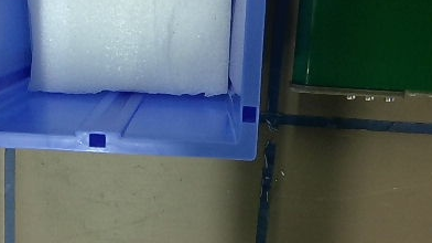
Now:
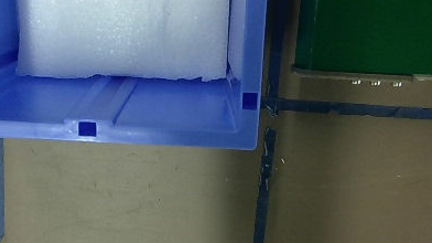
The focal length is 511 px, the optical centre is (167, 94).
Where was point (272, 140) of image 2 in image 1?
[272, 154]
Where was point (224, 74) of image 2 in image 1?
[225, 90]
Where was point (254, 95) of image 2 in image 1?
[253, 109]
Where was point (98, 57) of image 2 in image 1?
[106, 74]
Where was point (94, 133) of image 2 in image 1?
[103, 144]
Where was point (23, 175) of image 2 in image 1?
[33, 186]
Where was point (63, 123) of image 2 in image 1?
[74, 135]
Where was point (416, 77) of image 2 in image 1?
[407, 93]
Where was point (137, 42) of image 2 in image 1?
[143, 59]
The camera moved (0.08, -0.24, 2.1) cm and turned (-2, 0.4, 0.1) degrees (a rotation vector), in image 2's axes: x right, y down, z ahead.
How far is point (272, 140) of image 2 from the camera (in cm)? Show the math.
In image 1: (272, 154)
Lens distortion: small
Without the rotation = (272, 154) rotated by (2, -0.4, -0.1) degrees = (268, 136)
Shift in x = 268 − 272 = -4 px, too small to triangulate
Depth by eye ≈ 44.0 cm
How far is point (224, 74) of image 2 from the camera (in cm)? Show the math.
In image 1: (225, 90)
Lens distortion: small
Without the rotation = (225, 90) rotated by (2, -0.4, -0.1) degrees = (221, 72)
Shift in x = 221 − 224 = -3 px, too small to triangulate
Depth by eye ≈ 39.7 cm
